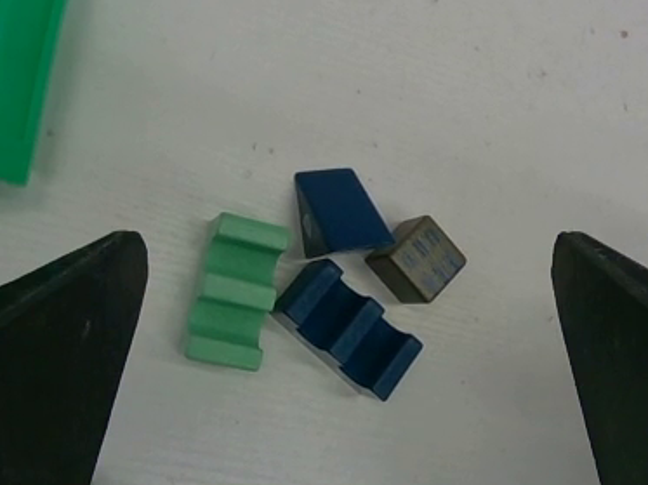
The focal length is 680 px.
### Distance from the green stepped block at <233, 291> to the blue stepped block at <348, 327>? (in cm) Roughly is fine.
5cm

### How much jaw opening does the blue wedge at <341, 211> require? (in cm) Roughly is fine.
3cm

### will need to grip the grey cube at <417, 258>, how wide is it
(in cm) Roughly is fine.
4cm

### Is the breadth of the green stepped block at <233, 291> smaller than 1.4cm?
no

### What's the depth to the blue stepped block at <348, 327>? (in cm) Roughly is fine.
29cm

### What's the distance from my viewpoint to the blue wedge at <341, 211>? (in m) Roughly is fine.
0.30m

